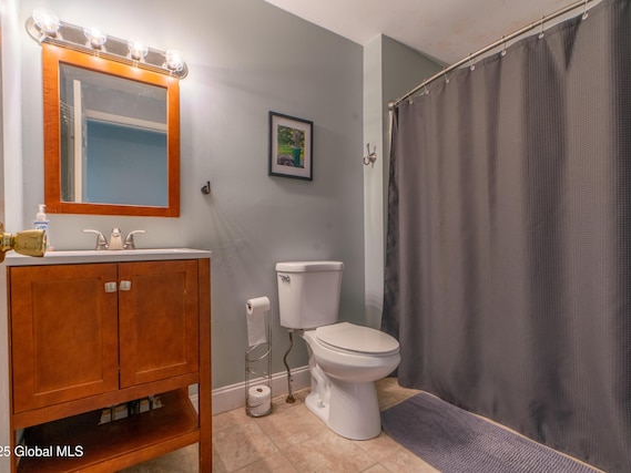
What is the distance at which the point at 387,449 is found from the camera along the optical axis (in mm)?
1365

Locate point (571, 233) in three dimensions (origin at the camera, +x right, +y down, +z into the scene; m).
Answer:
(1.03, -0.01, 1.25)

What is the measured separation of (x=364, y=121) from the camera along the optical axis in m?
2.21

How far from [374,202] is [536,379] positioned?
130 cm

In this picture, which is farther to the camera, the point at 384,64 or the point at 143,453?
the point at 384,64

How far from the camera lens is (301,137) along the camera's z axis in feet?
6.35

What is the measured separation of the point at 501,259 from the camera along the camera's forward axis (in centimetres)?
147

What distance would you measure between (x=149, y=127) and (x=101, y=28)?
0.45 m

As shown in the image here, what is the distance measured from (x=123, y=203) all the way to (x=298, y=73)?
1.24 meters

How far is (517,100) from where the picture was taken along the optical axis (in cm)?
141

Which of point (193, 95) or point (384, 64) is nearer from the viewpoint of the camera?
point (193, 95)

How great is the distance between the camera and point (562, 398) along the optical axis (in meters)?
1.28

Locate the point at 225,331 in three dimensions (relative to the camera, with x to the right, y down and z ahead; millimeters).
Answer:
(-474, 506, 1696)

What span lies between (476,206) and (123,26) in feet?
6.16

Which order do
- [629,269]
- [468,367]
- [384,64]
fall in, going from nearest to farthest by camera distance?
1. [629,269]
2. [468,367]
3. [384,64]

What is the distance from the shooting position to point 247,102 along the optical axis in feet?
5.81

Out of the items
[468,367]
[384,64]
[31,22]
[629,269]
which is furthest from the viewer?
[384,64]

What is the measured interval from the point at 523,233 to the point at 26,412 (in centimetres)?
189

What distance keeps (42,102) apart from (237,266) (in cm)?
106

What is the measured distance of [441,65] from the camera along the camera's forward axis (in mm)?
2424

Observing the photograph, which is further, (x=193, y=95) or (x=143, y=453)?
(x=193, y=95)

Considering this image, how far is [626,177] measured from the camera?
43.2 inches

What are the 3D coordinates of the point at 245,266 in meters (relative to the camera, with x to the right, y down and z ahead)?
(-0.38, 0.16, 1.75)
